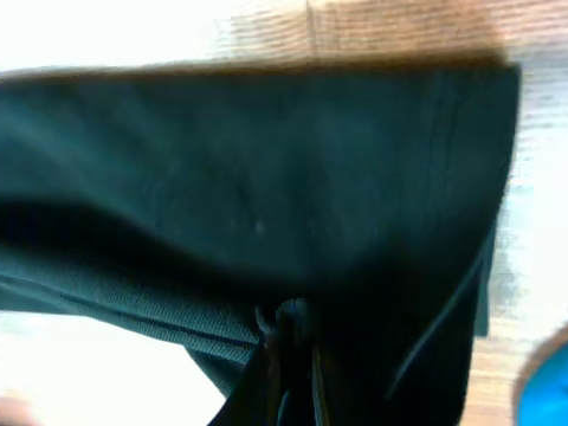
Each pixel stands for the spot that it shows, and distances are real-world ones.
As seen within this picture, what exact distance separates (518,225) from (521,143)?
0.036m

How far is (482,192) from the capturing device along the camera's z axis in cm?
13.0

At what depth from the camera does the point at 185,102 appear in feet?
0.460

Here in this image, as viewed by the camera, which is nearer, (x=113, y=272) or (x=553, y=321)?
(x=553, y=321)

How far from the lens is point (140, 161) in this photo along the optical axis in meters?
0.162

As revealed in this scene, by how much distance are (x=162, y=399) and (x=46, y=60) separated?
261 mm

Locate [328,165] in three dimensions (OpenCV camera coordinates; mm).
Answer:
(16, -18, 140)

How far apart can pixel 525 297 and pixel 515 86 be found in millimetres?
99

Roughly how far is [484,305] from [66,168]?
0.198 m

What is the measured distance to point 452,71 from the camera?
0.369 ft

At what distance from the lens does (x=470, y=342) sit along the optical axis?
0.552ft

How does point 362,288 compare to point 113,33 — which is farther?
point 362,288

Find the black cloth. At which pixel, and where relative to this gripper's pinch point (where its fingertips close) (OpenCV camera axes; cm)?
[224, 178], offset (-2.8, -4.9, 6.1)

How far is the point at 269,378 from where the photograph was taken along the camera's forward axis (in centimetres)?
6.9

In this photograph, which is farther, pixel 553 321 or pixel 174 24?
pixel 553 321

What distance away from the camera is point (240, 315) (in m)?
0.186

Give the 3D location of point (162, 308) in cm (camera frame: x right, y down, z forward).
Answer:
(-6.0, 4.7, 19.3)

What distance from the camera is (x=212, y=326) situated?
0.622 ft
